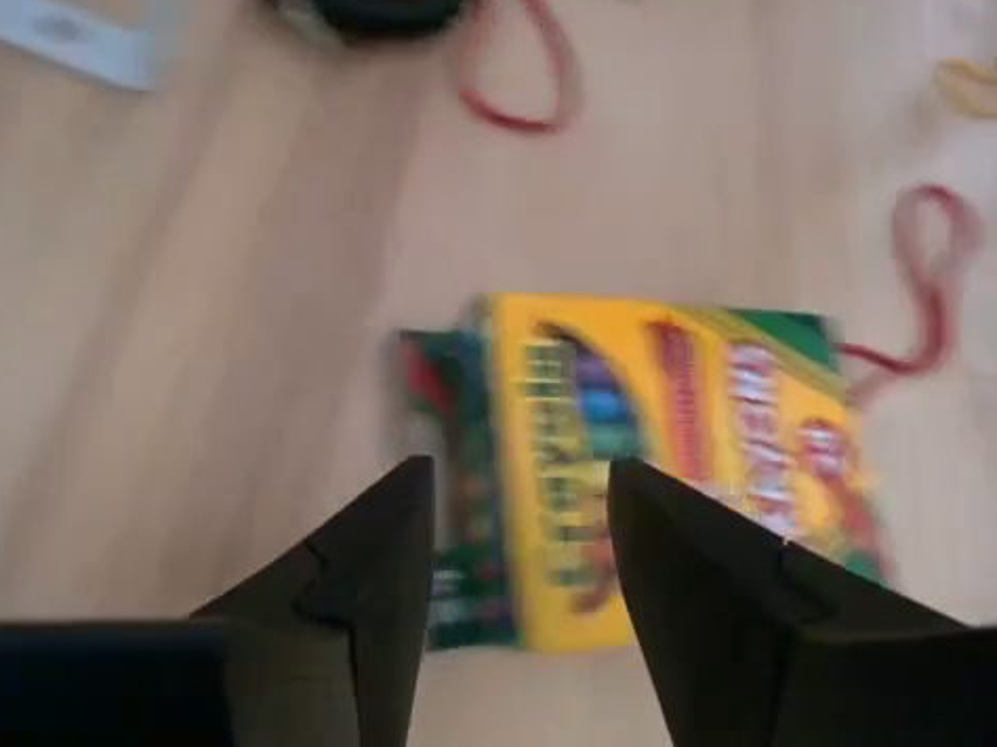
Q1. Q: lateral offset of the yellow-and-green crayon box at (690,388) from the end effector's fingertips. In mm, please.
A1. For the yellow-and-green crayon box at (690,388): 41 mm right.

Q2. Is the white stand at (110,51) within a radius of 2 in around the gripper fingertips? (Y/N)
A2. N.

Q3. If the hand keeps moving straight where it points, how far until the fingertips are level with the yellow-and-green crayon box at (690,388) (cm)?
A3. 5 cm more.

